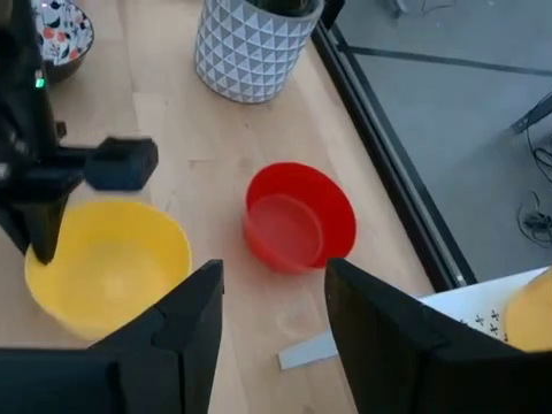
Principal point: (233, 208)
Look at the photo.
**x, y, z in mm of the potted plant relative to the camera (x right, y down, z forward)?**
(20, -187, 392)

